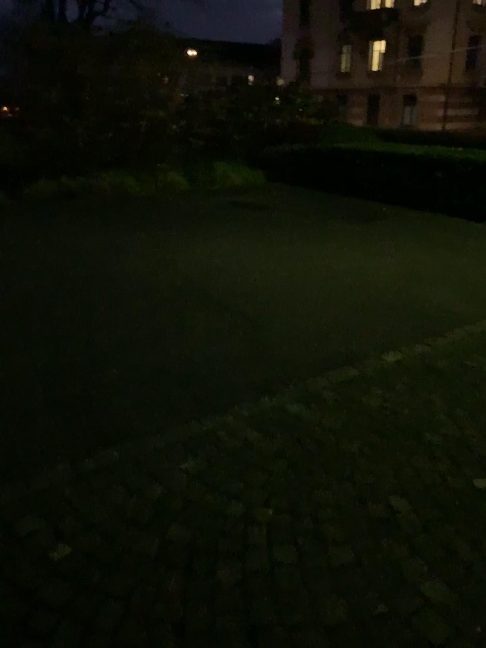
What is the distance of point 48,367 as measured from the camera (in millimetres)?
3000

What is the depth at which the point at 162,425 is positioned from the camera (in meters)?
2.49

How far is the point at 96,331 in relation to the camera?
3480mm

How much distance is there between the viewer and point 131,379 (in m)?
2.88

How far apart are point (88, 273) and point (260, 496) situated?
3166 mm

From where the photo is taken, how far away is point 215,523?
1899mm

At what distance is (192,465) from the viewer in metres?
2.22

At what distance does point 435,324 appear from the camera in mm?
3693

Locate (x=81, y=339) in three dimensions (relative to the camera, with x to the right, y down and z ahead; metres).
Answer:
(-1.00, 0.14, 3.36)

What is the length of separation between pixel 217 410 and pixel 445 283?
8.99 ft

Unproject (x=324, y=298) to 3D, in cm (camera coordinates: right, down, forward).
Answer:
(63, -14, 414)

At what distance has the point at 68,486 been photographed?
2078 mm

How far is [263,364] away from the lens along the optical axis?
3.10m

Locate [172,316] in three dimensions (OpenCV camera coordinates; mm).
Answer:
(-484, -3, 3764)

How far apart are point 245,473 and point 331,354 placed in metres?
1.25
